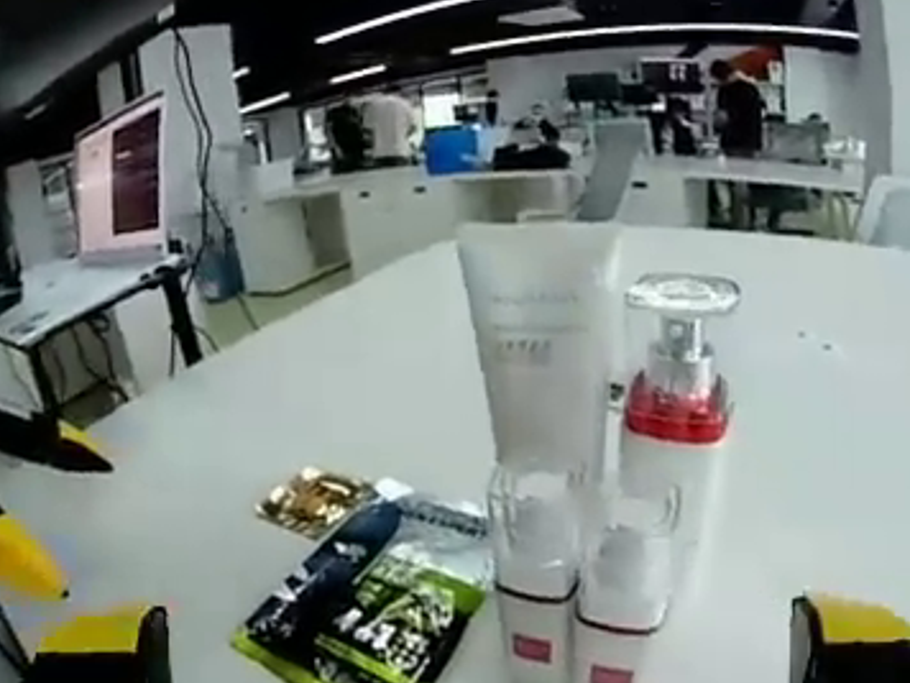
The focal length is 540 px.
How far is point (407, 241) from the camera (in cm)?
289.1
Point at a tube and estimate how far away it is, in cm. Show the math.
Location: (540, 280)
Endpoints: (479, 346), (614, 346)
Apparent size = 614 − 479 = 135 px
Physical size ≈ 5.1 cm
Distance = focal length × physical size / apparent size = 540 × 5.1 / 135 = 20.4 cm
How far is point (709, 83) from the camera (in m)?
4.220
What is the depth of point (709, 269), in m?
0.764
